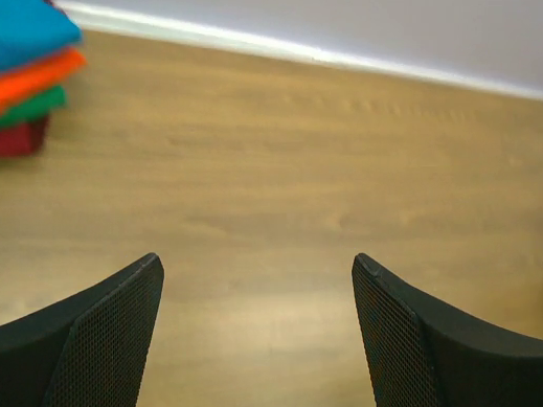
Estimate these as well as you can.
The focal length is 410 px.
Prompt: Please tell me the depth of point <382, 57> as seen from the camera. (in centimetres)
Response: about 62.7 cm

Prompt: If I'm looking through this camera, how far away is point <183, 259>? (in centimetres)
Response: about 42.0 cm

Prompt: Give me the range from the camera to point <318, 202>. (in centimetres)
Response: about 50.2 cm

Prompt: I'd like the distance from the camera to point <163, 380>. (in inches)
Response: about 14.8 in

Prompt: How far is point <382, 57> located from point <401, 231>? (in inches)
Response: about 10.9 in

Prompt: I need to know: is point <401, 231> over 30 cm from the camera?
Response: yes

